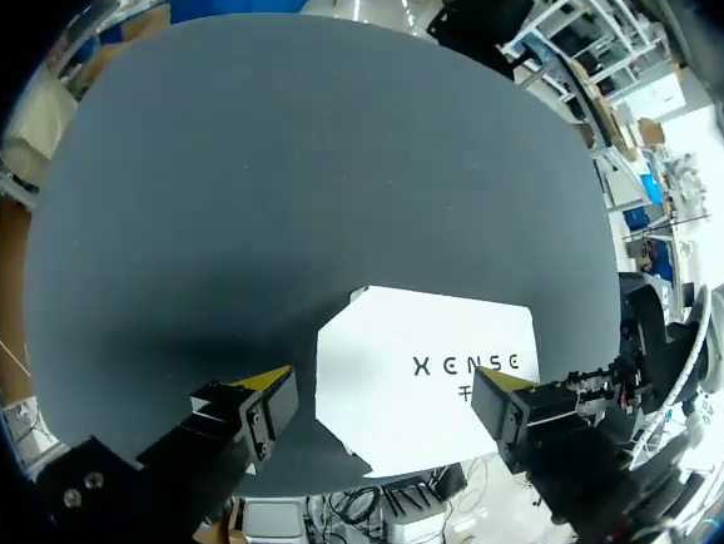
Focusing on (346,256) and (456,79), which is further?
(456,79)

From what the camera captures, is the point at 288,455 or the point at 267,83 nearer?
the point at 288,455

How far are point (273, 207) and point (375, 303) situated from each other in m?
0.13

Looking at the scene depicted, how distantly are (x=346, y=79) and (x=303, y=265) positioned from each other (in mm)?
258

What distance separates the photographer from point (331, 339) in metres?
0.20

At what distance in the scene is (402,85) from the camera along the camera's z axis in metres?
0.31

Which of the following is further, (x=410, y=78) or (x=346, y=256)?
(x=410, y=78)

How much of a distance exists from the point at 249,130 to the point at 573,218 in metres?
0.56

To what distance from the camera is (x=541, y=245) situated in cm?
34.0

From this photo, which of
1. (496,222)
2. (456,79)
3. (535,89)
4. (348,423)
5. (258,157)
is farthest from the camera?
(535,89)

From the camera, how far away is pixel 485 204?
0.31 m

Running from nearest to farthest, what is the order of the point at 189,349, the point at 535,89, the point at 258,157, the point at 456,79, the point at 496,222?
the point at 189,349 → the point at 258,157 → the point at 496,222 → the point at 456,79 → the point at 535,89

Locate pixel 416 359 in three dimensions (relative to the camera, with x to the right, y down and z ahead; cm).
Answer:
(4.5, 7.3, 20.8)

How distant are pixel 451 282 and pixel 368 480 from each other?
9.45 inches

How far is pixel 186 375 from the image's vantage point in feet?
0.62

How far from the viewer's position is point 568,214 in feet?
1.25

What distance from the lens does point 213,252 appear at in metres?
0.21

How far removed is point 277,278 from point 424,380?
0.508 ft

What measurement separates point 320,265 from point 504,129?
15.35 inches

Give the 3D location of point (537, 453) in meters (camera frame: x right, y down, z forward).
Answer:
(0.051, 0.054, 0.051)

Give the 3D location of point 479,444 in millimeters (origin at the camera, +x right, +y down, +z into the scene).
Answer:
(109, 166, 195)

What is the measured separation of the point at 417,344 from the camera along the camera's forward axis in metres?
0.21

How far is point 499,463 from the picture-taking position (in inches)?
43.45
